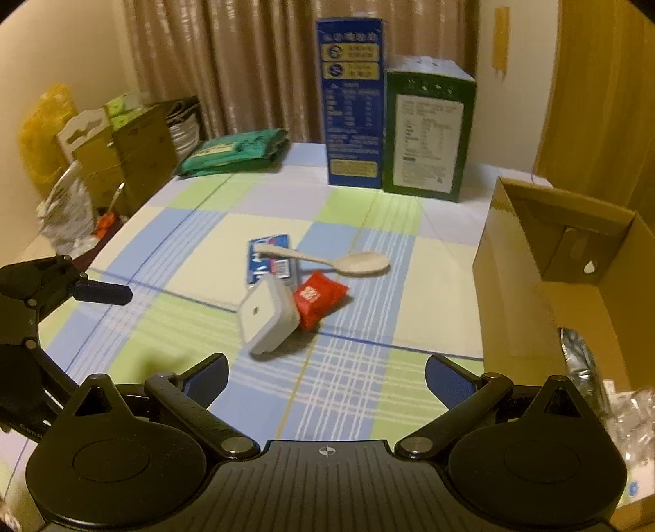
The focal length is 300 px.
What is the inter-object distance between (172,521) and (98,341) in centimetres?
38.2

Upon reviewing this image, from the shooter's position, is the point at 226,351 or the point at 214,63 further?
the point at 214,63

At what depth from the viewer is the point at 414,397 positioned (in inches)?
9.87

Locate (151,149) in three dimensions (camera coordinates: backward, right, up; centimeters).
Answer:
(-105.3, -72.1, 55.5)

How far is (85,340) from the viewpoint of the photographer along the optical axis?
30.9 cm

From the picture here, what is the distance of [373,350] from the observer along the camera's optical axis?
28.8cm

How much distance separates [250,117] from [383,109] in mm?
1242

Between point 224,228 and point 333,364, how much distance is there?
0.896 feet

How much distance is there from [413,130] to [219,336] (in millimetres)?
371

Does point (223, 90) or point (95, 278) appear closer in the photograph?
point (95, 278)

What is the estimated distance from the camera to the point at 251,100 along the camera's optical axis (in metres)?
1.306

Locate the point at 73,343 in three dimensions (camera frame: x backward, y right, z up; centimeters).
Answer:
(-30.6, -33.9, -8.3)

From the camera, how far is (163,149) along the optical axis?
112.7cm

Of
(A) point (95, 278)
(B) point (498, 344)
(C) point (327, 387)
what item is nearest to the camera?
(B) point (498, 344)

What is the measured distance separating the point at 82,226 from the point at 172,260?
2.778 feet

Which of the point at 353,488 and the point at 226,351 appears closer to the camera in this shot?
the point at 353,488

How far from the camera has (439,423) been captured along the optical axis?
0.209 feet

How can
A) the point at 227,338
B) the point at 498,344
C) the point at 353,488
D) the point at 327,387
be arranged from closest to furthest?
the point at 353,488
the point at 498,344
the point at 327,387
the point at 227,338

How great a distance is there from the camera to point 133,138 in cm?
92.3

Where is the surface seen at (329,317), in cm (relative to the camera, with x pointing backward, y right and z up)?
(-31.9, 0.6, -3.6)

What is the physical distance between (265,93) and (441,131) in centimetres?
119.1

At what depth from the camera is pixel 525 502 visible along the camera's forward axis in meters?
0.034

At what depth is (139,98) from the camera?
3.327ft
